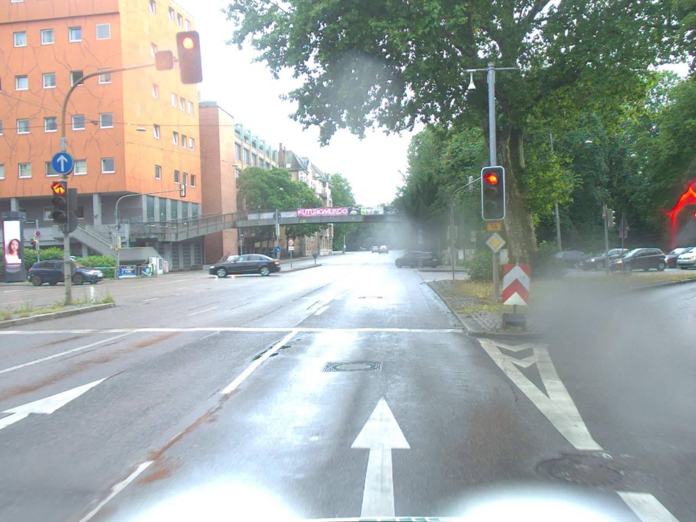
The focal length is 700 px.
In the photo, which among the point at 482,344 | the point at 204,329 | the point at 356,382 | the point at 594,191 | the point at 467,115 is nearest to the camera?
the point at 356,382

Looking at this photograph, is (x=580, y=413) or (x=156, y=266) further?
(x=156, y=266)

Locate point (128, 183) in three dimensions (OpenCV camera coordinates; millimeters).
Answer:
(-20334, -6870, 66005)

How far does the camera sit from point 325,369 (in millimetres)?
9134

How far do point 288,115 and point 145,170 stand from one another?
154 ft

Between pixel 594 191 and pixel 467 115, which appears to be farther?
pixel 594 191

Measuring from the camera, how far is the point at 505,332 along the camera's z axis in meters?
12.7

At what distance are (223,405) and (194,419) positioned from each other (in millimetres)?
598

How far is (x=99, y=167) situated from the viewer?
66.2m

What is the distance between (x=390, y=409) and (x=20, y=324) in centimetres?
1176

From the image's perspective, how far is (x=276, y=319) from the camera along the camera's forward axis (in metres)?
16.1

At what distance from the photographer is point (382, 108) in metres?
28.7

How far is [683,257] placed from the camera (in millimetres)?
45411

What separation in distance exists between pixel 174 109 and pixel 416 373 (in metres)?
71.8

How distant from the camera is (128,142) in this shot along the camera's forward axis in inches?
2612

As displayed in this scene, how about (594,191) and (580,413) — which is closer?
(580,413)

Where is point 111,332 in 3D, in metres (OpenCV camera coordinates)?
(-4.67, 1.34, 14.10)

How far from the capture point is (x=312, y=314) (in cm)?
1687

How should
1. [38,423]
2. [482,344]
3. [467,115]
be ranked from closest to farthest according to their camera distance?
[38,423]
[482,344]
[467,115]

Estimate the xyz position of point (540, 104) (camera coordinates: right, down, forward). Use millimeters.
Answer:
(8253, -6374, 29673)

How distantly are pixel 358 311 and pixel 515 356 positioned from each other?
25.8 ft

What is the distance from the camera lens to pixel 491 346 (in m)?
11.4

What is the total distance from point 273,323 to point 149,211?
197 ft
